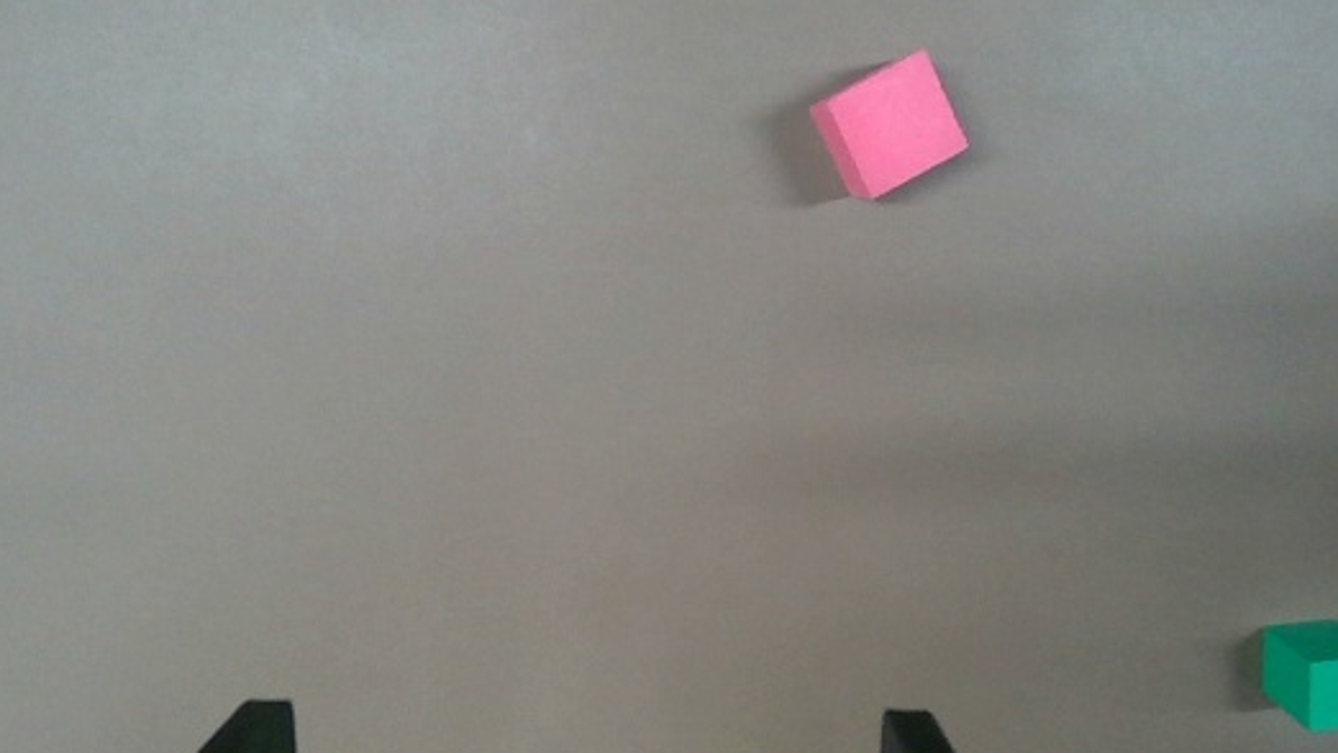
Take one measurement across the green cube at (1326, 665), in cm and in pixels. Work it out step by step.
Actual size ≈ 7.1 cm
Edge pixels: (1326, 621), (1326, 728)
Apparent size = 728 - 621 = 107 px
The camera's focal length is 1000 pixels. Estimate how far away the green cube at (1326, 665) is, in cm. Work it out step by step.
Depth = focal length * actual size / apparent size = 1000 * 7.1 / 107 = 66.4 cm
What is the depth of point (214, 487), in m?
0.652
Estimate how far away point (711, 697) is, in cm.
68.1
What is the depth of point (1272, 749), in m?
0.686
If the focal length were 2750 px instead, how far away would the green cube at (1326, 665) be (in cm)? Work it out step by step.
Depth = focal length * actual size / apparent size = 2750 * 7.1 / 107 = 182.5 cm
